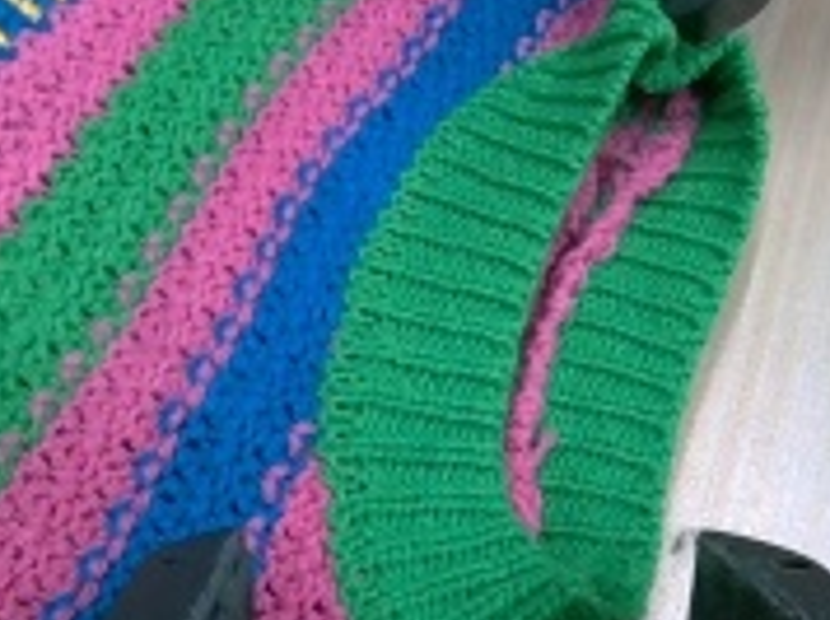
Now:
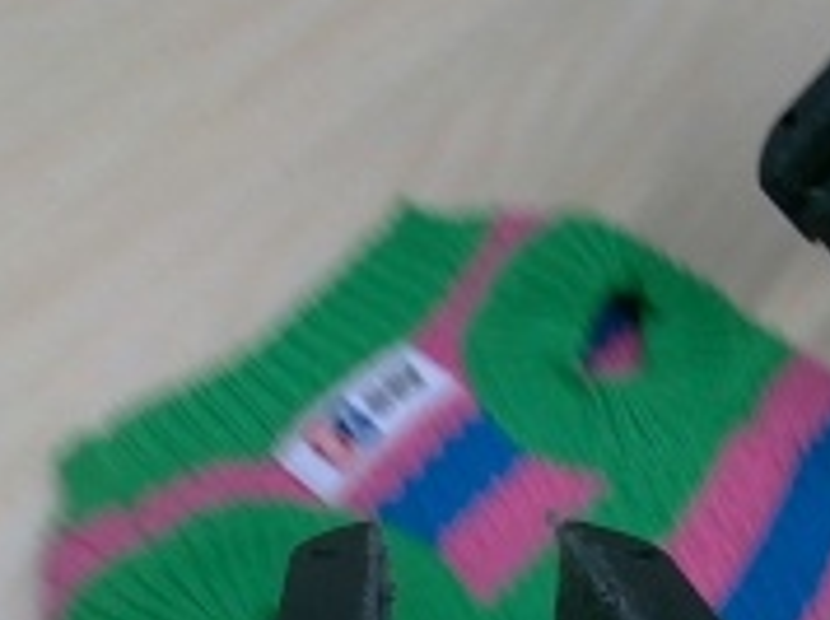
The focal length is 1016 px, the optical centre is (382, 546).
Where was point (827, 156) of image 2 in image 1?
moved
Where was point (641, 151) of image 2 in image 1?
out of view
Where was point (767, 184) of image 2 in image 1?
moved
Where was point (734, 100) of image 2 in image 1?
out of view
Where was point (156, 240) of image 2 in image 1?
out of view
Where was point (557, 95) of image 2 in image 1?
out of view
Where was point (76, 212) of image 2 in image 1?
out of view
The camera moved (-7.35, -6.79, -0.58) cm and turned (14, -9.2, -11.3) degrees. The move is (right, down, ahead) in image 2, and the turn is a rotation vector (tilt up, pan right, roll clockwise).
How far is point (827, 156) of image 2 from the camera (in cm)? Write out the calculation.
Match in image 1: it moved, so can't triangulate
Depth by eye: about 17.7 cm
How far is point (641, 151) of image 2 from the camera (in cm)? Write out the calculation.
Match in image 1: out of view, so can't triangulate
Depth by eye: about 26.5 cm
